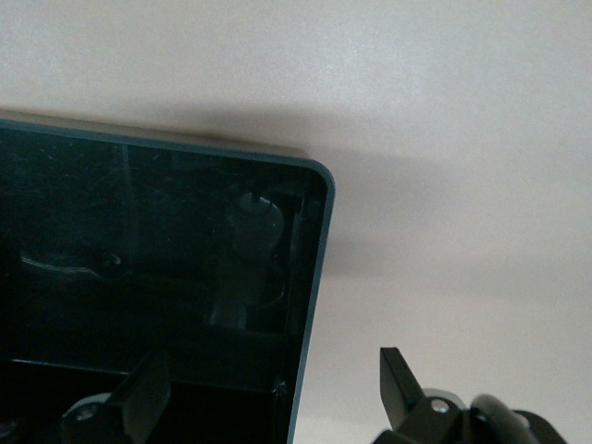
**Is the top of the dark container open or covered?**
It looks open, with its inside visible from above.

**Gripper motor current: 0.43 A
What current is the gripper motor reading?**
The gripper motor current reads 0.43 A.

**Lateral shift needed to align the end effector with the box at column 310, row 306? (in millimeters) A rough figure will do. Don't use digits.**
Right eighteen millimetres

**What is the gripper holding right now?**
Nothing that can be seen

**what's the forward distance to the box at column 310, row 306 from the fingertips along the approach axis
(in millimeters) A rough figure will do. Don't use digits.**
Forty-one millimetres

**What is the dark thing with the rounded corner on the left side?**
A dark bin or tray

